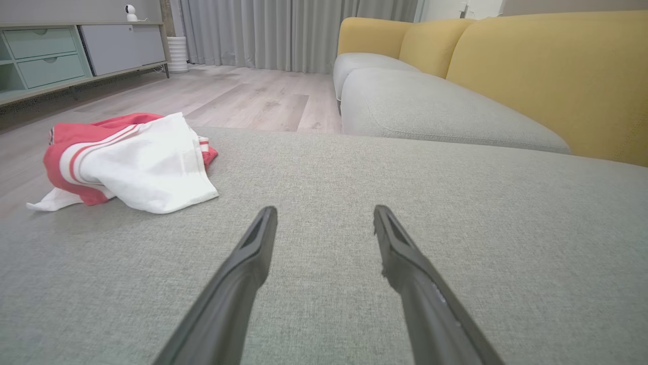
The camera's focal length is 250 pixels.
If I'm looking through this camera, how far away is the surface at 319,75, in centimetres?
324.7 centimetres

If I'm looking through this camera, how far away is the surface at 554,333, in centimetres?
15.4 centimetres

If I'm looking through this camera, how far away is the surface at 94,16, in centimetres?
191.4 centimetres

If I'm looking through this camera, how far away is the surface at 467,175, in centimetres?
30.6 centimetres

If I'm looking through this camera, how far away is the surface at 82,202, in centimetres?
23.3 centimetres

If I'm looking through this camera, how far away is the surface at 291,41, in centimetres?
326.6 centimetres

